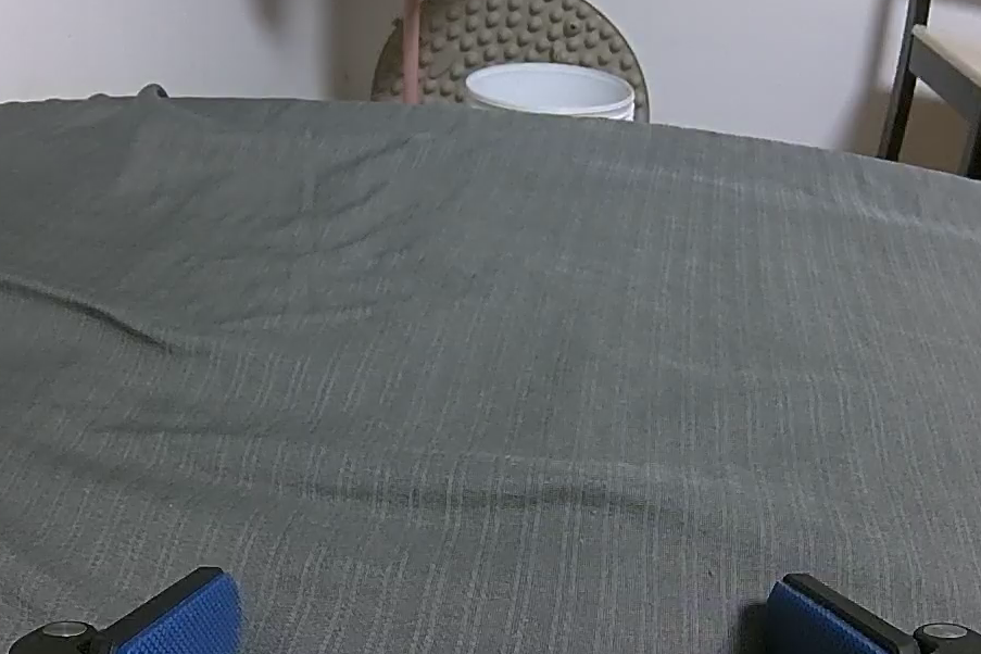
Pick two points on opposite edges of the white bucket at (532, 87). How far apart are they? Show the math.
True size ≈ 24.7 cm
Opposite edges: (466, 81), (635, 97)
Size in pixels = sqrt((635 - 466)^2 + (97 - 81)^2) = 170 px
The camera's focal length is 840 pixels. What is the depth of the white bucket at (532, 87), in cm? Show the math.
Distance from the camera = focal length * true size / size in pixels = 840 * 24.7 / 170 = 122.0 cm
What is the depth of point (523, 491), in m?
0.17
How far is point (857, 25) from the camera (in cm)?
117.8
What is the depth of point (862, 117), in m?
1.27
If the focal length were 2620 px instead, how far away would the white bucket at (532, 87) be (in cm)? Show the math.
Distance from the camera = focal length * true size / size in pixels = 2620 * 24.7 / 170 = 380.7 cm
